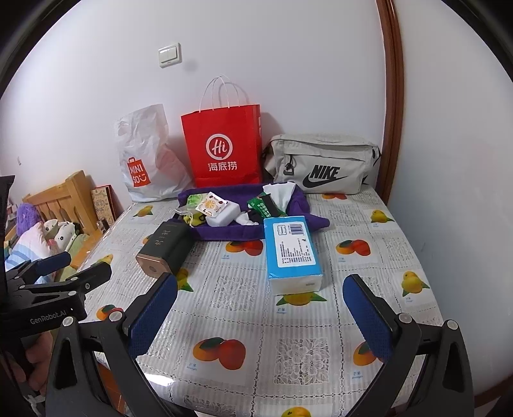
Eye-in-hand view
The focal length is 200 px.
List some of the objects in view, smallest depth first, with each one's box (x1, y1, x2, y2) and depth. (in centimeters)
1. blue and white box: [264, 216, 322, 295]; 31.4 cm
2. dark green box: [136, 221, 195, 278]; 35.2 cm
3. purple fabric basket: [171, 184, 330, 241]; 50.4 cm
4. green snack packet: [186, 193, 207, 207]; 50.7 cm
5. green snack packet: [248, 192, 287, 218]; 52.5 cm
6. white plastic bag: [114, 104, 192, 202]; 53.8 cm
7. gray Nike bag: [264, 134, 380, 194]; 56.2 cm
8. red paper bag: [181, 100, 262, 187]; 56.6 cm

